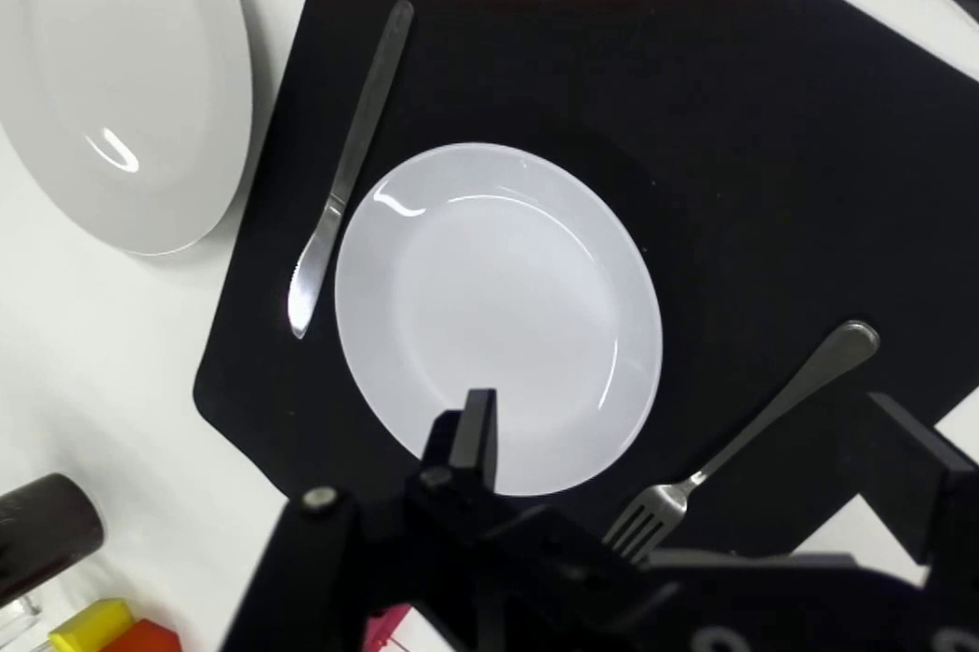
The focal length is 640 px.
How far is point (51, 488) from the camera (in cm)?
58.2
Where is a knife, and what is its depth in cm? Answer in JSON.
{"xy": [318, 249], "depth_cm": 38.5}
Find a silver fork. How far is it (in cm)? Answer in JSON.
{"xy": [653, 512], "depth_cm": 34.1}
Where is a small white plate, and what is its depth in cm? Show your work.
Pixel: (497, 296)
Edges: (342, 245), (656, 386)
Size in the image = √((656 − 342)² + (386 − 245)²) = 344 px
Actual size ≈ 18.7 cm
Distance = focal length × actual size ÷ size in the image = 640 × 18.7 ÷ 344 = 34.8 cm
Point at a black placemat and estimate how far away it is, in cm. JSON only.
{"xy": [815, 173], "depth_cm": 26.5}
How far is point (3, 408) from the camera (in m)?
0.61
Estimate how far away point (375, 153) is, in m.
0.35
